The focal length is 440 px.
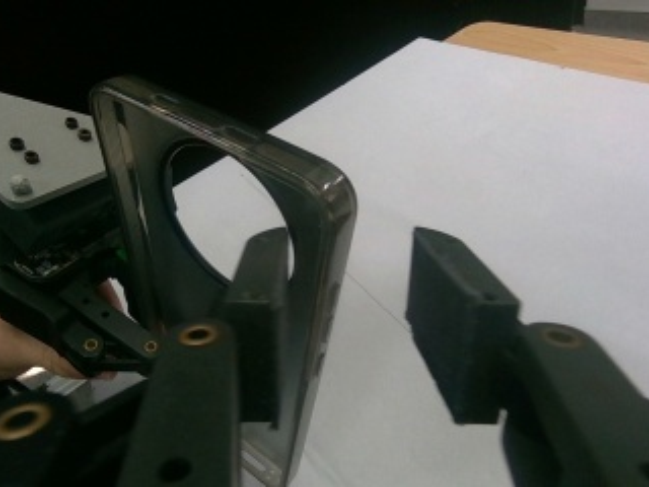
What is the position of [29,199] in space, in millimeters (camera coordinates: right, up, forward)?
(-96, 14, 139)

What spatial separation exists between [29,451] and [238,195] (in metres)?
0.392

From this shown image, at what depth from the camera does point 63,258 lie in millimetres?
173

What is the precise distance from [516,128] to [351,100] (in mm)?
186

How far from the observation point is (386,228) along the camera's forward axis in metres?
0.343

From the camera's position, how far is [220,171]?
1.558 ft

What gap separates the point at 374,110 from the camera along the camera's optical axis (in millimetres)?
466

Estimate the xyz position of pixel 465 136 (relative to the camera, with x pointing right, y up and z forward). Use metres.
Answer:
(0.124, 0.094, 0.392)

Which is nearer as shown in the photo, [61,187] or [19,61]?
[61,187]

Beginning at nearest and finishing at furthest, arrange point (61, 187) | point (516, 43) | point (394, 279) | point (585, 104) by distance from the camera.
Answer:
point (61, 187)
point (394, 279)
point (585, 104)
point (516, 43)

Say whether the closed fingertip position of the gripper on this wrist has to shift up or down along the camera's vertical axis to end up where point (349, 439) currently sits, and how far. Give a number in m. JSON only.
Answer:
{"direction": "down", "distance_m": 0.099}

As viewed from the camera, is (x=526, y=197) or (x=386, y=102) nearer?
(x=526, y=197)

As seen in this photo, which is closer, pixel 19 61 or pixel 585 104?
pixel 585 104

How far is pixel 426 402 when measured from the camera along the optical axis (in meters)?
0.241

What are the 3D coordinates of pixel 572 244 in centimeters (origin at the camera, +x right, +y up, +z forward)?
(15.8, -0.1, 28.5)

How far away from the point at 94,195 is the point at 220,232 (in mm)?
241

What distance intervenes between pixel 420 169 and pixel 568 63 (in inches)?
8.88

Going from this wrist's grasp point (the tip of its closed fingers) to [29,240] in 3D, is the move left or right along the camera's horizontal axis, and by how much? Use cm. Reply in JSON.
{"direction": "left", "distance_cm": 11.3}

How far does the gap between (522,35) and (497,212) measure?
12.98 inches

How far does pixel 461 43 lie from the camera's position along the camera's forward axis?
56.1cm

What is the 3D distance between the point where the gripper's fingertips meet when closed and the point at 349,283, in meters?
0.206

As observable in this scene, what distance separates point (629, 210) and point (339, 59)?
2.710 feet

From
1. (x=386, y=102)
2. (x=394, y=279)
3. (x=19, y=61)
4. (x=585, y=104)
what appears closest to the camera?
(x=394, y=279)

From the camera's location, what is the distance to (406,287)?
0.300 meters

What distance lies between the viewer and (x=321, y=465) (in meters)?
0.233

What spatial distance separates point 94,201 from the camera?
0.525 feet

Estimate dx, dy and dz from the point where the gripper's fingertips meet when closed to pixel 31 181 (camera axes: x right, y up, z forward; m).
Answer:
(-0.103, 0.027, 0.031)
